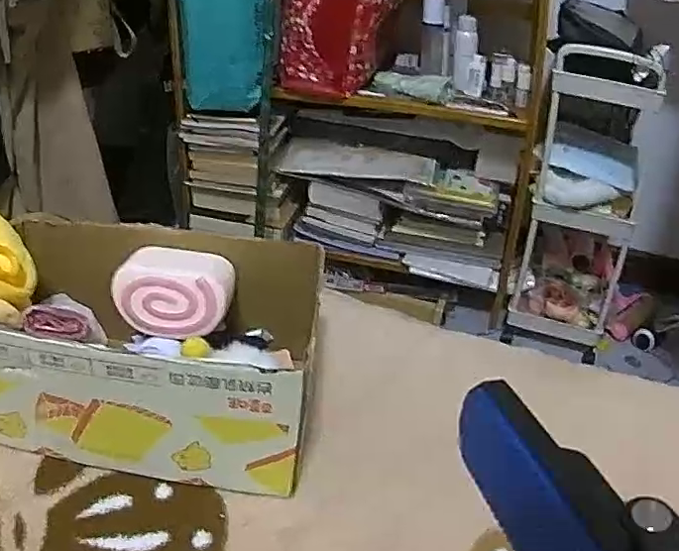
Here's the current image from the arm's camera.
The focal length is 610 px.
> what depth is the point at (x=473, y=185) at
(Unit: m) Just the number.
1.142
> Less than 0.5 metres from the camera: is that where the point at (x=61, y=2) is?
no
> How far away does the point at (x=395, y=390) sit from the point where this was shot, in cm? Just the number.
47.4
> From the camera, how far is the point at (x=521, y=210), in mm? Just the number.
1078
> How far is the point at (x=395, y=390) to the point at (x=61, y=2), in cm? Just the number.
98.0
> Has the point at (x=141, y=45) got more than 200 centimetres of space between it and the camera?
no
